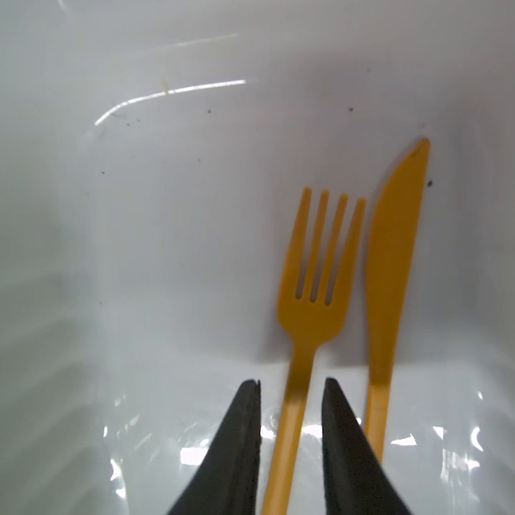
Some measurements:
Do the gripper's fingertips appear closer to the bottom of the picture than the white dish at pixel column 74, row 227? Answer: yes
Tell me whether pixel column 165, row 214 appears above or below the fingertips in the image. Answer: above
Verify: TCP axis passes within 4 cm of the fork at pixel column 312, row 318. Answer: yes
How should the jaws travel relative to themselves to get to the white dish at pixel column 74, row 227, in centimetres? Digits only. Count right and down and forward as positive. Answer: -7.0, -4.0, +3.1
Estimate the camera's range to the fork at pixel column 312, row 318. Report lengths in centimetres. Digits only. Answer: 10.2
